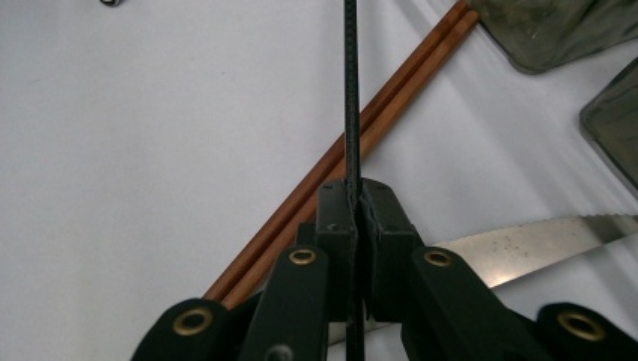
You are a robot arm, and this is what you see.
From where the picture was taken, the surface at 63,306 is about 126 millimeters away.
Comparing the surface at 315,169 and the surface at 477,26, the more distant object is the surface at 477,26.
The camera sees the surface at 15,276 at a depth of 133 millimeters.
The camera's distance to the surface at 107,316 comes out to 122 millimeters.
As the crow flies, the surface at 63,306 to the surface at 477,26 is 223 millimeters.
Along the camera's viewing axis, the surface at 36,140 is 162 millimeters out.
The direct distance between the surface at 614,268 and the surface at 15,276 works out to 227 millimeters.
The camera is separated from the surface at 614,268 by 112 millimeters.
